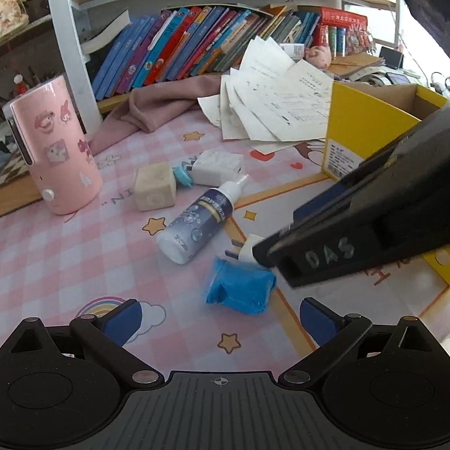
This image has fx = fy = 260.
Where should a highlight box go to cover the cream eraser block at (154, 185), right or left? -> Left
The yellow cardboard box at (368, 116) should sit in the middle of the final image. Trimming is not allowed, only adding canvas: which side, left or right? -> Right
